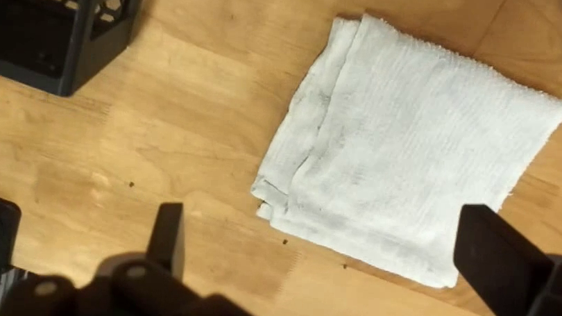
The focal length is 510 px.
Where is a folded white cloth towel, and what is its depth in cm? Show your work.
Pixel: (419, 142)
Opposite edges: (288, 105), (503, 201)
Span in the image = √((503 − 288)² + (201 − 105)²) = 235 px
Actual span ≈ 20.4 cm
Distance from the camera = focal length × actual span ÷ span in the image = 510 × 20.4 ÷ 235 = 44.3 cm
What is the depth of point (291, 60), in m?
0.424
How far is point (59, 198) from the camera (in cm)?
50.8
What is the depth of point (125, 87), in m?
0.451
